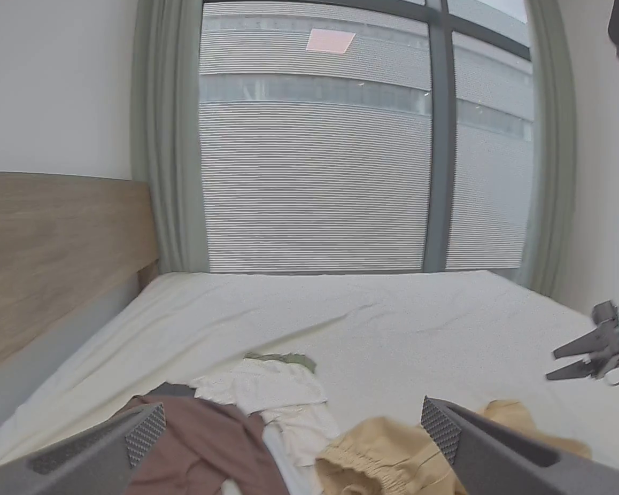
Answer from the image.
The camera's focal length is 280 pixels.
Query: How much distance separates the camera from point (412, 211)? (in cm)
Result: Roughly 167.3 cm.
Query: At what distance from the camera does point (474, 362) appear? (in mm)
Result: Around 655 mm.
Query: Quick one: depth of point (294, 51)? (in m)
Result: Looks like 1.388 m.
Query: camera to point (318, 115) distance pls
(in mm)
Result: About 1475 mm.
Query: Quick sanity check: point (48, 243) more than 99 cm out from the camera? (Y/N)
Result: N
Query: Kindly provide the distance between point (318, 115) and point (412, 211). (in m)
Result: Around 0.797 m, point to point.
